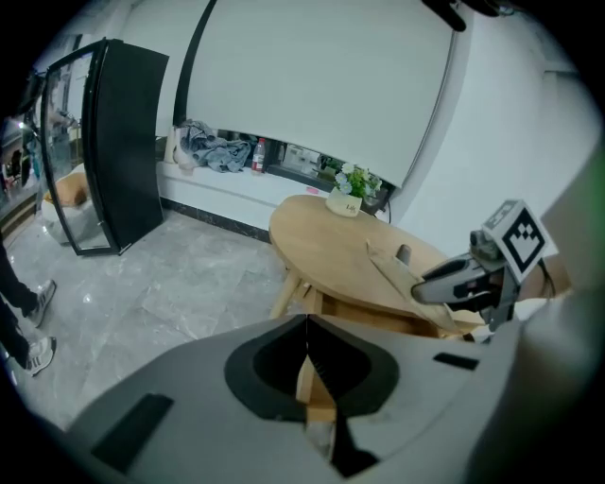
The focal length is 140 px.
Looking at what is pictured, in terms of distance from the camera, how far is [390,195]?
2.857ft

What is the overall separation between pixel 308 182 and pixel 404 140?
680 mm

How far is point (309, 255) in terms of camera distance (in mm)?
262

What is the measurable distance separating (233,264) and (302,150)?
0.956 m

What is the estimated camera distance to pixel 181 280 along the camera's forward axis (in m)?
0.545

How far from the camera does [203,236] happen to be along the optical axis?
2.657ft

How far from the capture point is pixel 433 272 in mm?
183

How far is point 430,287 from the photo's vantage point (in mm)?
141

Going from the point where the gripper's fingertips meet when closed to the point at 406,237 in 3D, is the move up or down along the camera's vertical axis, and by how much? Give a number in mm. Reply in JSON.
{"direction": "up", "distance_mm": 72}

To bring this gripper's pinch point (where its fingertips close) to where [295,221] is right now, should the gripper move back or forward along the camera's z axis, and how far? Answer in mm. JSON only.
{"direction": "forward", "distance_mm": 241}

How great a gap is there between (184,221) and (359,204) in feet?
3.702

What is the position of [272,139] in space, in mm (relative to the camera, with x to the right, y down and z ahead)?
(-203, -659, 792)

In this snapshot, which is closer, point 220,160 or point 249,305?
point 249,305

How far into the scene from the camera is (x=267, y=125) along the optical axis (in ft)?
2.381

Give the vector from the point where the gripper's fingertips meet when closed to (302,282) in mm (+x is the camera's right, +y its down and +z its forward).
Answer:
(-11, 41, 217)

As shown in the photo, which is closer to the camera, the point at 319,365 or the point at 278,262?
the point at 319,365

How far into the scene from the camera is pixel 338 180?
15.83 inches

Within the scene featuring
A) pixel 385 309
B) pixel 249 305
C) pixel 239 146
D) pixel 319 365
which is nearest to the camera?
pixel 319 365

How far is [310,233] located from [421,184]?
2.451 ft

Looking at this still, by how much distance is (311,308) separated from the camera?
238 mm

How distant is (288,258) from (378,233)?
37.3 cm

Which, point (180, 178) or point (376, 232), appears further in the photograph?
point (180, 178)

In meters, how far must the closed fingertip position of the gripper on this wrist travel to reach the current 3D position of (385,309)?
0.178

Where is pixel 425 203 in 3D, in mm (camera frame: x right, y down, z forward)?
(687, -217, 652)

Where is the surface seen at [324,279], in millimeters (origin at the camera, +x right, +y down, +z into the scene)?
(33, 60, 225)

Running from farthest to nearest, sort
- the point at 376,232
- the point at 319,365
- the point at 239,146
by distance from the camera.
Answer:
1. the point at 239,146
2. the point at 376,232
3. the point at 319,365

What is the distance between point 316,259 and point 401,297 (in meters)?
0.186
